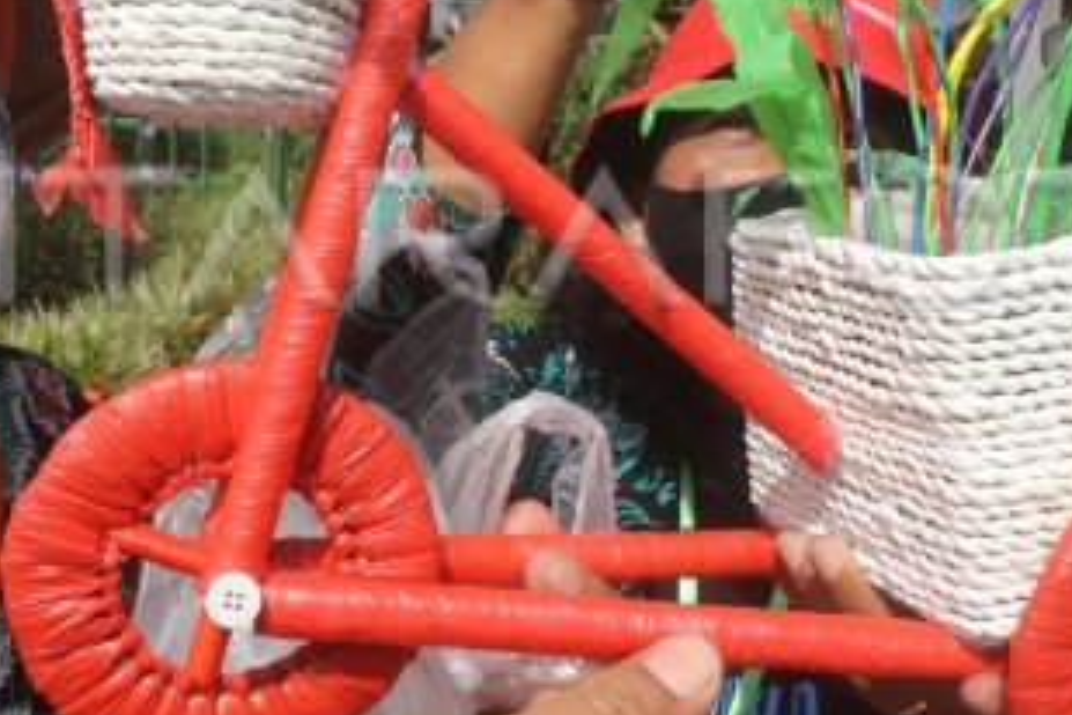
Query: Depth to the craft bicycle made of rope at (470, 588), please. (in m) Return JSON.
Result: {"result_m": 0.385}
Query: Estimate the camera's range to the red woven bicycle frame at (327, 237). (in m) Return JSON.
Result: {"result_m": 0.380}
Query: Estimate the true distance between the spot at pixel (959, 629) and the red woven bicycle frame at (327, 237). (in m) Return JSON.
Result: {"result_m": 0.161}
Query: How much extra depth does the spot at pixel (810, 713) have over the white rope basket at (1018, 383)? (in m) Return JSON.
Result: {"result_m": 0.192}
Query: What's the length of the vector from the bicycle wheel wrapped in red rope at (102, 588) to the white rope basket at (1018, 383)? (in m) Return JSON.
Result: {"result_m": 0.203}
